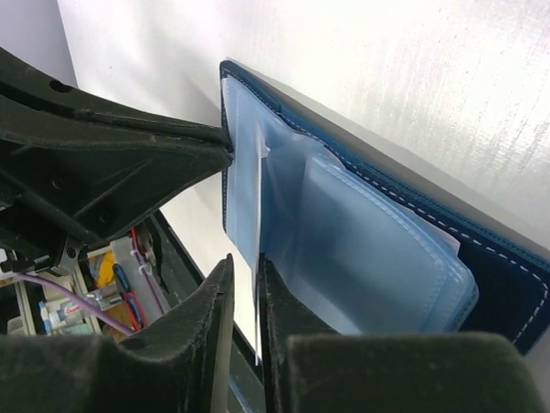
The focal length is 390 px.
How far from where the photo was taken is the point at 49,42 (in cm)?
59.7

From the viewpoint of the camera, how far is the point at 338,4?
0.12 meters

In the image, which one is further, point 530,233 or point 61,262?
point 61,262

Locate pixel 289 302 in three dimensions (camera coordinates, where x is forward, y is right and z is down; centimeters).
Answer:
(9.9, 0.4, 2.4)

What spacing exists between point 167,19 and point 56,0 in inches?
18.68

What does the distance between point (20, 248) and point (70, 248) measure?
2.2 centimetres

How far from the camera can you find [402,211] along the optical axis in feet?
0.34

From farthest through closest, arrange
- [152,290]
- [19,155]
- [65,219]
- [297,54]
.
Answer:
[152,290] → [65,219] → [19,155] → [297,54]

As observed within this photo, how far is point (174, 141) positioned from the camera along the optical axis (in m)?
0.18

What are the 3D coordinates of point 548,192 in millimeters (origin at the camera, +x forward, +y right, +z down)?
(84, 58, -3)

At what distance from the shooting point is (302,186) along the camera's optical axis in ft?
0.46

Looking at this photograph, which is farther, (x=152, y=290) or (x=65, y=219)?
(x=152, y=290)

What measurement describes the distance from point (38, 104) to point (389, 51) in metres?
0.14

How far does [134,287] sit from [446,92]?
0.77 metres

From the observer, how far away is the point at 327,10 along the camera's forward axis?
12.2 centimetres

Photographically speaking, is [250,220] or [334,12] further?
[250,220]

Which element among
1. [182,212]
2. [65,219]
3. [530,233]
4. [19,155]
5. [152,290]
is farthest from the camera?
[152,290]

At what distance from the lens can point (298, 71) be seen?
0.14 meters

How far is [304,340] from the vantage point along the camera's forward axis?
0.03m

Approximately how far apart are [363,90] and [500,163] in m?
0.04

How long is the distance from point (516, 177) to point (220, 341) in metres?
0.08

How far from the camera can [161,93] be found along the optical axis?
27.8cm

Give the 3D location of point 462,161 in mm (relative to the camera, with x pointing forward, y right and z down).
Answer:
(98, 46, -11)
